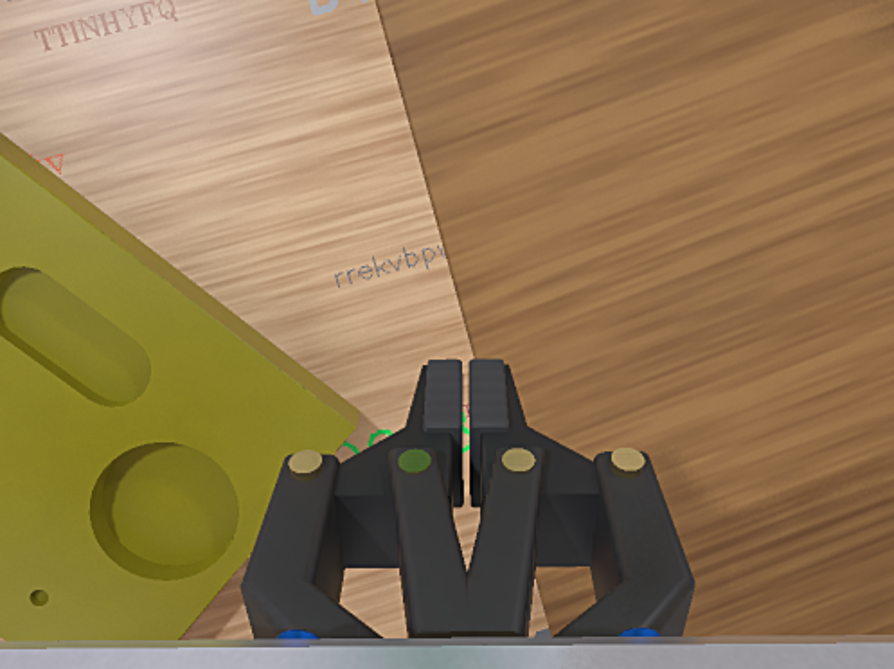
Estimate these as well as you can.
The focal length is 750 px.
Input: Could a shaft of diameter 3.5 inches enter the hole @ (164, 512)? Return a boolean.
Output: false
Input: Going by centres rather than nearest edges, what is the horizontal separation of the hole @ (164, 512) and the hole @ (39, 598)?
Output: ~2.1 inches
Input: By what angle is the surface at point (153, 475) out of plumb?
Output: ~90 degrees
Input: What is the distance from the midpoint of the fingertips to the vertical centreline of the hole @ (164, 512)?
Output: ~4.5 inches
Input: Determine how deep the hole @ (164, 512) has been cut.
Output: ~0.4 inches
